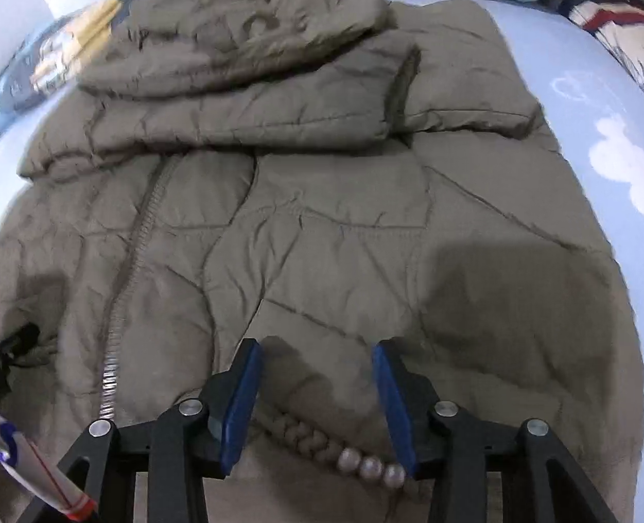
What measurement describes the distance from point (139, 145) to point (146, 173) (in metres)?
0.02

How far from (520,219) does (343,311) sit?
0.327 ft

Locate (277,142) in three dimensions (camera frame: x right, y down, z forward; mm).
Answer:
(-22, -61, 153)

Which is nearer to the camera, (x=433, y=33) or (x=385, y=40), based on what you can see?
(x=385, y=40)

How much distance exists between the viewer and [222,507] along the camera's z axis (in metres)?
0.10

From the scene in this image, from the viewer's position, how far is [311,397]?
4.50 inches

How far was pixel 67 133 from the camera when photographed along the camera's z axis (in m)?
0.17

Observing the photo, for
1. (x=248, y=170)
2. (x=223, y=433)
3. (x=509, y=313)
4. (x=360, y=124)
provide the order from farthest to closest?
(x=248, y=170), (x=360, y=124), (x=509, y=313), (x=223, y=433)

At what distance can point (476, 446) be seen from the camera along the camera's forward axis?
5.4 centimetres

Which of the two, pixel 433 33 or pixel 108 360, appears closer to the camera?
pixel 108 360

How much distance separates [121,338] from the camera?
13.4 centimetres

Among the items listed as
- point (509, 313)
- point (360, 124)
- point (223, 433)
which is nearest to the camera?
point (223, 433)

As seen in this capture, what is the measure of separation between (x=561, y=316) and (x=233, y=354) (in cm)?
14.7

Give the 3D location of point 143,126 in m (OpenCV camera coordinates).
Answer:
(-0.106, -0.081, 0.156)

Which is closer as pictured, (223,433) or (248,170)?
(223,433)

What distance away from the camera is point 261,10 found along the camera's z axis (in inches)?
6.17

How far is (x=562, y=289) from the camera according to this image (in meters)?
0.12

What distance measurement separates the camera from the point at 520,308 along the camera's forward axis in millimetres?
118

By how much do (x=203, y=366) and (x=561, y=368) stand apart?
158 mm

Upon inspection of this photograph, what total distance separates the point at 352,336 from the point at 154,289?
10.0cm

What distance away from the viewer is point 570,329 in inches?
4.28

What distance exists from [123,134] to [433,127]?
18.7cm

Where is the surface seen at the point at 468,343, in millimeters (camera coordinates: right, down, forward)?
(59, 33, 116)
